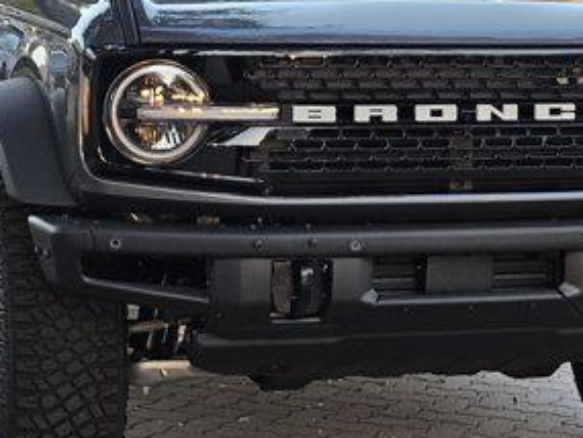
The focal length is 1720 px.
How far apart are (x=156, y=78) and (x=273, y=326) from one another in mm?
650

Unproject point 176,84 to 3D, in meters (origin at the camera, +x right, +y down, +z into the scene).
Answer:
(-0.27, -0.32, 4.06)

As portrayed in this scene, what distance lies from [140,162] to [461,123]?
2.56 feet

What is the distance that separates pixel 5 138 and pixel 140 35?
1.80ft

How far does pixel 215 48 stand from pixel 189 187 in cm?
33

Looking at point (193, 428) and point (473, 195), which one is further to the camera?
point (193, 428)

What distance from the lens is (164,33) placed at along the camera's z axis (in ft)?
13.4

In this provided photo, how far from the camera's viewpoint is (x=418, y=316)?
4.11 m

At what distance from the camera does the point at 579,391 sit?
17.8ft

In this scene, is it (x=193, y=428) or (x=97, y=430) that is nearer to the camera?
(x=97, y=430)

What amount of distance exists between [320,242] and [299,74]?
401 mm

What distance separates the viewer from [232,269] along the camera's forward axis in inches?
158

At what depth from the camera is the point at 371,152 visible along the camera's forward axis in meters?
4.09

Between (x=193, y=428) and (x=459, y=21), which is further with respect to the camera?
(x=193, y=428)

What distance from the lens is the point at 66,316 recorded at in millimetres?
4379

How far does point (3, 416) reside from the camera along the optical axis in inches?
176

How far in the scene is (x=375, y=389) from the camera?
6.07 metres

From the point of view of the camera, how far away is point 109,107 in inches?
160

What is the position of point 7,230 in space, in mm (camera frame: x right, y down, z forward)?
(-747, 29, 4511)

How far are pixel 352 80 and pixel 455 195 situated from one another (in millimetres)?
374

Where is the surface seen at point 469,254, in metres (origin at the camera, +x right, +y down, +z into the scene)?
(0.43, 0.09, 4.12)
